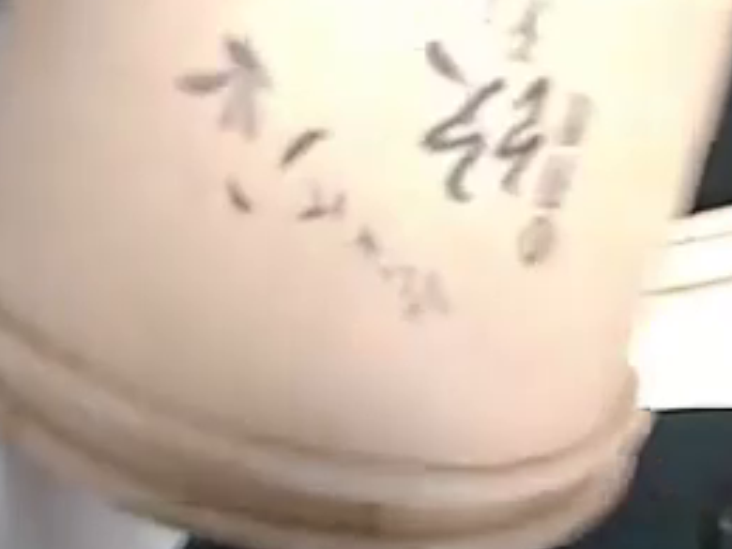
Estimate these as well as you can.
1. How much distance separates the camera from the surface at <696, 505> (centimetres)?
18.4 cm, roughly.
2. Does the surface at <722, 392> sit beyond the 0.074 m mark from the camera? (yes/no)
yes
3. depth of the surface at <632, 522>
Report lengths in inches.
I'd say 7.4 in.
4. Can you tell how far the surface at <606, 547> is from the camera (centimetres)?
Roughly 18.9 cm from the viewpoint.
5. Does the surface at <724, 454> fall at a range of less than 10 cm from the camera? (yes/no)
no
